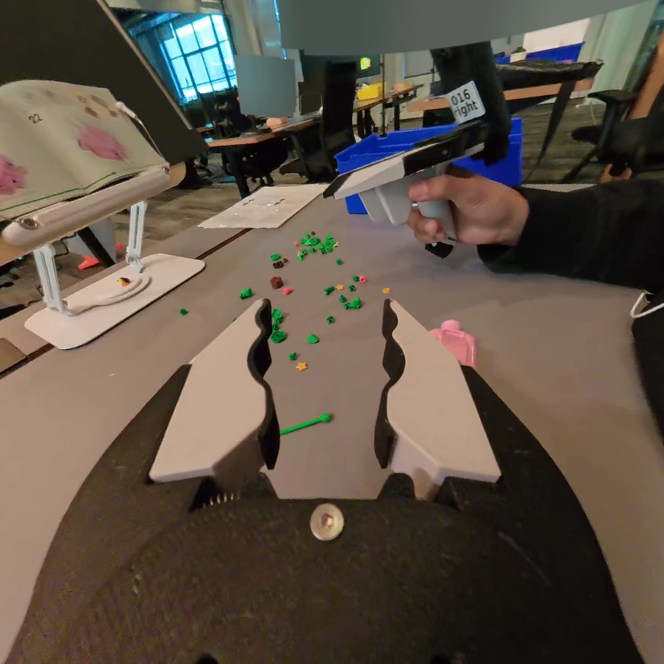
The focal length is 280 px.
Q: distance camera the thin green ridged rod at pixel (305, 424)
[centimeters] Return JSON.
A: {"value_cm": 22}
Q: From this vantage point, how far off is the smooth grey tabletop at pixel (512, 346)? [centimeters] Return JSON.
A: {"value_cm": 25}
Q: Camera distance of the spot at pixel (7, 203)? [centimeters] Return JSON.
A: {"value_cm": 25}
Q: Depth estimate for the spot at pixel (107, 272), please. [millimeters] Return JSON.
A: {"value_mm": 508}
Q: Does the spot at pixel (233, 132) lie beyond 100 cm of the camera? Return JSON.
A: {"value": true}
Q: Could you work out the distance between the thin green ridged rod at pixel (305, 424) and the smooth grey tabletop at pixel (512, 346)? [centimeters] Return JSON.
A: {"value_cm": 19}
